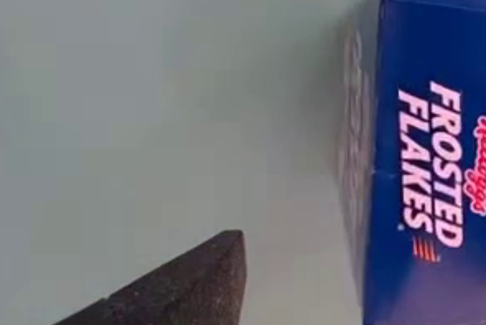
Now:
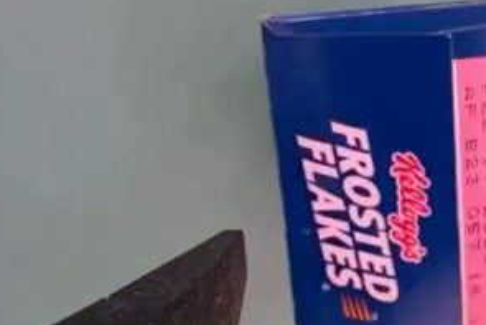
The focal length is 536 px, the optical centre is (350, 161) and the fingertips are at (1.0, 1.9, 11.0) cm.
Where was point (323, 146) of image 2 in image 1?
[421, 102]
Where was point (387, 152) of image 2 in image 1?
[475, 115]
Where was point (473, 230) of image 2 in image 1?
out of view
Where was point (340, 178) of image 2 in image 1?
[430, 133]
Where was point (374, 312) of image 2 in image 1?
[438, 254]
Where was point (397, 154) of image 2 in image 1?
[483, 118]
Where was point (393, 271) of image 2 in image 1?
[461, 220]
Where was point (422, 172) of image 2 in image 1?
out of view
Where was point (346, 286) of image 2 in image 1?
[419, 228]
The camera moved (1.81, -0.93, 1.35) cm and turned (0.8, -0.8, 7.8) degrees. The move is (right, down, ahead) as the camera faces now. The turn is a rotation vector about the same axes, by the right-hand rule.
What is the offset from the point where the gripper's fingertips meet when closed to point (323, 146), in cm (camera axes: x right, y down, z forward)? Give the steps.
Same point in image 1: (421, 102)
Lens distortion: small
Corrected for the turn = (421, 102) rotated by (-0.8, 0.8, -7.8) degrees = (420, 100)
Shift in x = 420 - 323 = 97 px
Pixels from centre = 420 - 350 = 70 px
Depth = (focal length * move right - pixels from centre * move ahead) / shift = (536 * 1.81 - 70 * 1.35) / 97 = (970.16 - 94.5) / 97 = 875.66 / 97 = 9.0 cm
Right of the camera = (x - centre x) * depth / focal length = (323 - 350) * 9.0 / 536 = -0.5 cm
Down from the camera = (y - centre y) * depth / focal length = (146 - 161) * 9.0 / 536 = -0.3 cm
Offset = (right, down, depth) - fingertips = (-0.5, -0.3, 9.0) - (1.0, 1.9, 11.0) = (-1.5, -2.2, -2.0) cm
Would the fingertips close on that exact spot? no
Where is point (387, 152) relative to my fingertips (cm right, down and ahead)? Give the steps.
Same point in image 1: (475, 115)
Lens distortion: small
Corrected for the turn = (475, 115) rotated by (-0.8, 0.8, -7.8) degrees = (476, 105)
Shift in x = 476 - 387 = 89 px
Pixels from centre = 476 - 350 = 126 px
Depth = (focal length * move right - pixels from centre * move ahead) / shift = (536 * 1.81 - 126 * 1.35) / 89 = (970.16 - 170.1) / 89 = 800.06 / 89 = 9.0 cm
Right of the camera = (x - centre x) * depth / focal length = (387 - 350) * 9.0 / 536 = 0.6 cm
Down from the camera = (y - centre y) * depth / focal length = (152 - 161) * 9.0 / 536 = -0.2 cm
Offset = (right, down, depth) - fingertips = (0.6, -0.2, 9.0) - (1.0, 1.9, 11.0) = (-0.4, -2.1, -2.0) cm
Would the fingertips close on that exact spot? no
